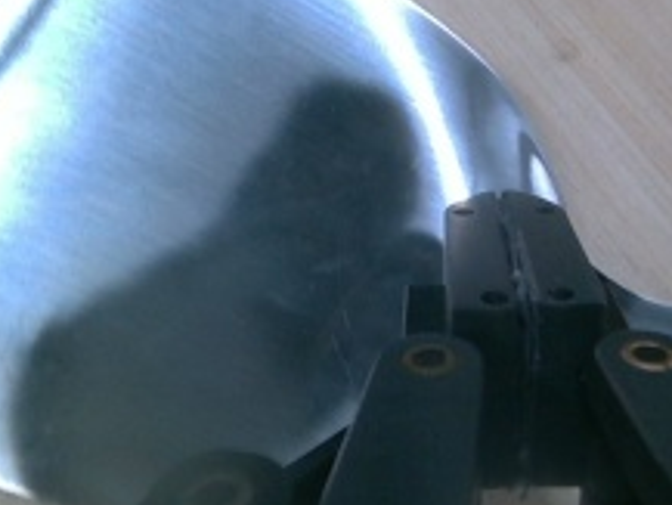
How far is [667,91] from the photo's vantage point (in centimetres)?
12.4

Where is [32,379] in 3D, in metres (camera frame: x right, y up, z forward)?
(-0.042, -0.018, 0.104)

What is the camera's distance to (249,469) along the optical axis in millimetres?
62

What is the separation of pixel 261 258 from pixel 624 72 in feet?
0.27

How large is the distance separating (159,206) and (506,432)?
67 mm

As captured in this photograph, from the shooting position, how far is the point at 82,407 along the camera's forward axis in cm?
10.3

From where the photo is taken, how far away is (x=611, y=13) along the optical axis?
135 mm

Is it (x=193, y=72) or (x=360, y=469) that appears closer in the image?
(x=360, y=469)

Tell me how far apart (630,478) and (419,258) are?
0.05m

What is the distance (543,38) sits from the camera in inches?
5.33

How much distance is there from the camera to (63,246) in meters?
0.11

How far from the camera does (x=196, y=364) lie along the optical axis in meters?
0.10

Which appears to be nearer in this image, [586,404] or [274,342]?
[586,404]

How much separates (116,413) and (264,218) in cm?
3.5

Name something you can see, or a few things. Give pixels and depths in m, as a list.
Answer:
- broad flat blade (140,184): 0.115 m

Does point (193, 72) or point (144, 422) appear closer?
point (144, 422)

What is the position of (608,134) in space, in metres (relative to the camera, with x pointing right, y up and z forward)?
(0.053, 0.023, 0.123)

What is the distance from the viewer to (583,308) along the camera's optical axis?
7.2 cm
